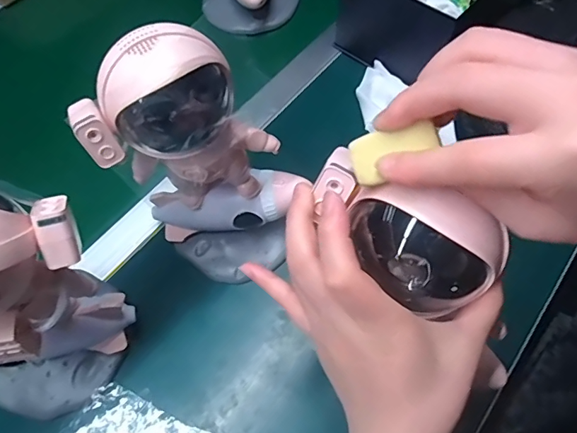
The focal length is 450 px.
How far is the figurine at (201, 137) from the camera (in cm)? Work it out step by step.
Endpoints: (102, 61), (284, 258)
Real span ≈ 21.5 cm
Span in pixels = √((284 - 102)² + (258 - 61)²) = 268 px
Depth = focal length · real span / span in pixels = 450 · 21.5 / 268 = 36.1 cm
